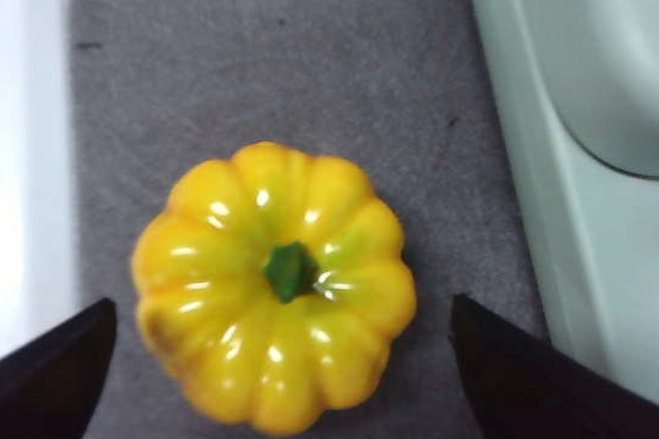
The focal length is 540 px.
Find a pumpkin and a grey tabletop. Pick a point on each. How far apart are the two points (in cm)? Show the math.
Pumpkin: pixel (274, 285), depth: about 13.9 cm
Grey tabletop: pixel (286, 42), depth: about 21.2 cm
Offset in the image plane: about 8.2 cm
Depth offset = 21.2 - 13.9 = 7.3 cm
Straight-line distance = sqrt(offset in the image plane^2 + depth offset^2) = sqrt(8.2^2 + 7.3^2) = 11.0 cm
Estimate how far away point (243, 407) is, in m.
0.14
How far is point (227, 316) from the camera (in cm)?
13.8
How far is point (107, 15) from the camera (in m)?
0.21
